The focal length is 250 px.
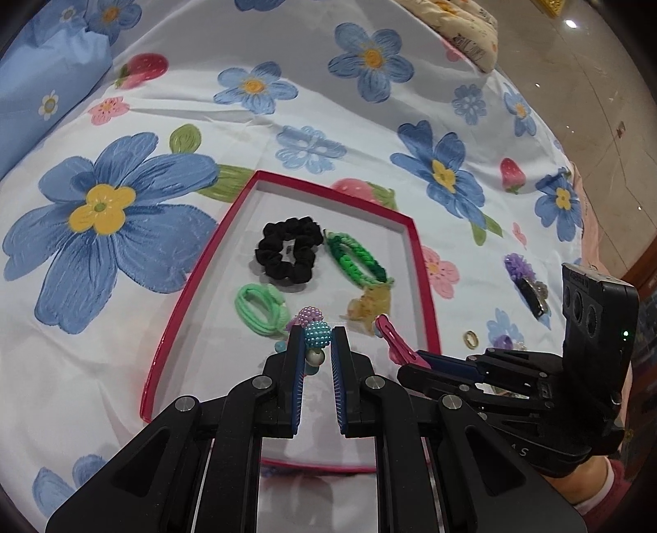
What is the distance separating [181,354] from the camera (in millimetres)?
157

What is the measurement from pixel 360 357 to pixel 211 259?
16.3 centimetres

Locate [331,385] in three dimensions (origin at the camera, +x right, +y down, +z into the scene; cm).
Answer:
(1.2, 8.9, 18.2)

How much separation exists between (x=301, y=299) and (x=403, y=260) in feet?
0.479

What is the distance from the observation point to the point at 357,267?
0.876 ft

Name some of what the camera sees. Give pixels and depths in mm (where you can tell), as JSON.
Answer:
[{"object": "black scrunchie", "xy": [288, 253], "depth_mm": 240}, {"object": "colourful bead bracelet", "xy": [317, 332]}, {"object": "pink hair clip", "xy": [392, 338], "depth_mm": 169}, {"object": "red-rimmed white tray", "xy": [419, 263], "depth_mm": 271}, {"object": "gold ring", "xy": [471, 340]}, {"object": "pale green hair tie", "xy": [259, 310]}]

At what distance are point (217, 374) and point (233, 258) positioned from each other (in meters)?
0.106

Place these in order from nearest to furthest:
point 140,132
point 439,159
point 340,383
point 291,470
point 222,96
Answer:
point 340,383
point 291,470
point 140,132
point 222,96
point 439,159

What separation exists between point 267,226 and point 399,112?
15.72 inches

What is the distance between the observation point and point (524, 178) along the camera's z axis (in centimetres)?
51.9

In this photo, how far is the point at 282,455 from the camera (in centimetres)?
13.7

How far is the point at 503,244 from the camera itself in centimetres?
44.4

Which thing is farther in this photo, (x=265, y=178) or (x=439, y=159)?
(x=439, y=159)

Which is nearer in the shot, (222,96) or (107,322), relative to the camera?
(107,322)

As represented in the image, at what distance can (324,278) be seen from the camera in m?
0.247

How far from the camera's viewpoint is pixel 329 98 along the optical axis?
1.301 feet

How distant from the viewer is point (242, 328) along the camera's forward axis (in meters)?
0.188

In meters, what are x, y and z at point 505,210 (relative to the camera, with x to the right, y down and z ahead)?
(0.522, -0.166, 0.546)
